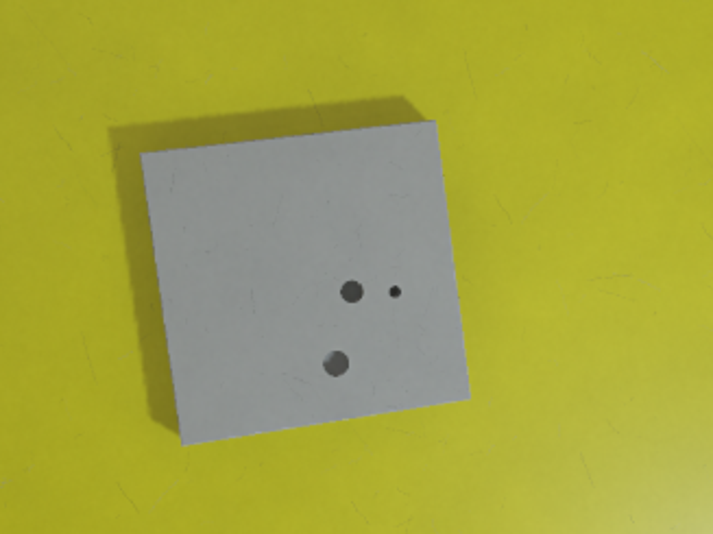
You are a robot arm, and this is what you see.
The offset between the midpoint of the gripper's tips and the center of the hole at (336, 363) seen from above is 0.4 inches.
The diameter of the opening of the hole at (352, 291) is 0.3 inches.
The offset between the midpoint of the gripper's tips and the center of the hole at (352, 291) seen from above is 1.3 inches.
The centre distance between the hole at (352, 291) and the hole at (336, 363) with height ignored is 1.0 inches.
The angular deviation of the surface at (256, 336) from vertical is 90°.
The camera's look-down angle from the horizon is 84°.
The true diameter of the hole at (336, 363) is 0.4 inches.
